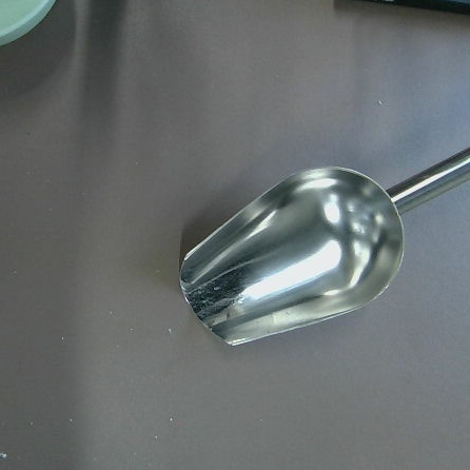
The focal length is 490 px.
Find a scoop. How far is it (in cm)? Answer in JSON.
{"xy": [295, 254], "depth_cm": 35.7}
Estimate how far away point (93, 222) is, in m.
0.374
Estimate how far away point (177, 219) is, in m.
0.378
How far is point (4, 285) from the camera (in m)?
0.369
